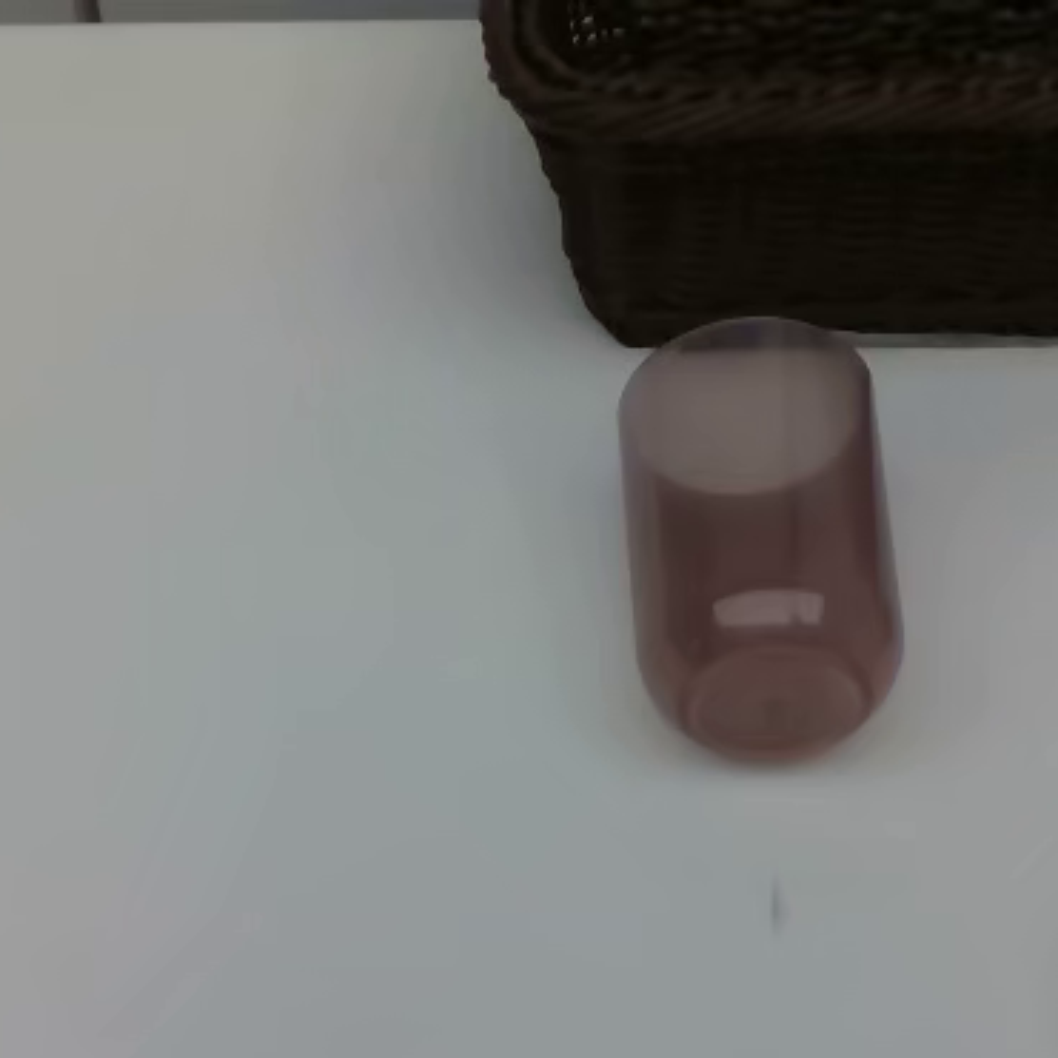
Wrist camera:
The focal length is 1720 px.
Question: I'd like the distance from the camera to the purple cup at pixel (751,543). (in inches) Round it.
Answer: Somewhere near 16 in.

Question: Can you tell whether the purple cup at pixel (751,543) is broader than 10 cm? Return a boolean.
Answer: False

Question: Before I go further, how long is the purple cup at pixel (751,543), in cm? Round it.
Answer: Somewhere around 11 cm.

